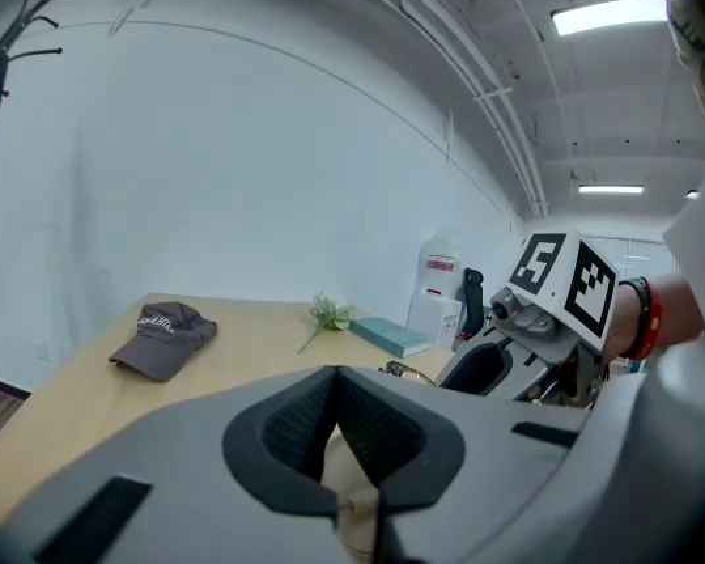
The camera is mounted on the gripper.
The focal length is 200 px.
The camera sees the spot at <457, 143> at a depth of 1.87 meters.
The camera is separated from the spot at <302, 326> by 0.72 meters.
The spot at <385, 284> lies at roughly 1.47 meters from the camera.
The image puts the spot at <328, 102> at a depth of 0.98 meters.
